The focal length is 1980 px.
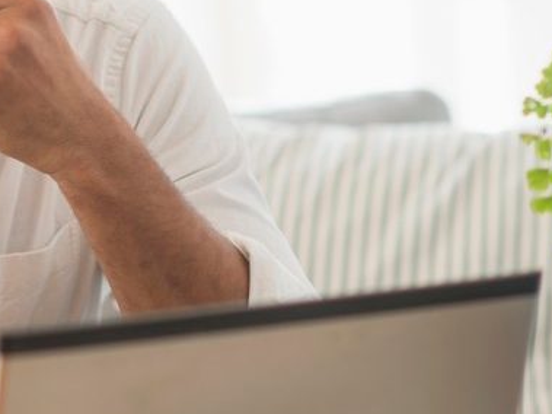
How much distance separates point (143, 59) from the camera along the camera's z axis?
1.68 meters

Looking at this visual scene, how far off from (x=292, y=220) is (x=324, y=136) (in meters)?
0.13

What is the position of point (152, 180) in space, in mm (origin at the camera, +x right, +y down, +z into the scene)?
(-89, -19, 1425)

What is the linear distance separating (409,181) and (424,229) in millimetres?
61

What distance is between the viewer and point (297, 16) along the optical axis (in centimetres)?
333

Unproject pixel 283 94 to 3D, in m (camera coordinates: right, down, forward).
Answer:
(0.01, -0.19, 3.38)

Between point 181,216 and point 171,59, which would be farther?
point 171,59

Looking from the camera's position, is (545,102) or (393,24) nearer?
(545,102)

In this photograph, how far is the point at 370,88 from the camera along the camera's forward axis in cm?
312

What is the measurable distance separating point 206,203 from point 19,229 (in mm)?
161

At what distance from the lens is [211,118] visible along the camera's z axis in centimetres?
168

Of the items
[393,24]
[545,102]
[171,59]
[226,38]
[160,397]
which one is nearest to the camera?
[160,397]

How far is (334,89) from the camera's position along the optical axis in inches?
127

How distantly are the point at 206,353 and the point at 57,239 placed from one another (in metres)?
0.66

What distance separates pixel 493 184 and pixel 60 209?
714 mm

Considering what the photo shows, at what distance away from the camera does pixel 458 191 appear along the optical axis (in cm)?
221

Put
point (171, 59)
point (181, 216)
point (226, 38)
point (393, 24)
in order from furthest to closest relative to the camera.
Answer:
point (226, 38) → point (393, 24) → point (171, 59) → point (181, 216)

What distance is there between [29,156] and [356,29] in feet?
5.78

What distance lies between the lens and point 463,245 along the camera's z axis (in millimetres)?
2193

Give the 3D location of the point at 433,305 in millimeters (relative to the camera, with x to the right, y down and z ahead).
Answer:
(78, 49, 1003)

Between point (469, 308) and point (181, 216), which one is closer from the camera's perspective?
point (469, 308)

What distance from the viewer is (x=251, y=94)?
139 inches

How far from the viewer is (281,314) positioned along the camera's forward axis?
3.18ft
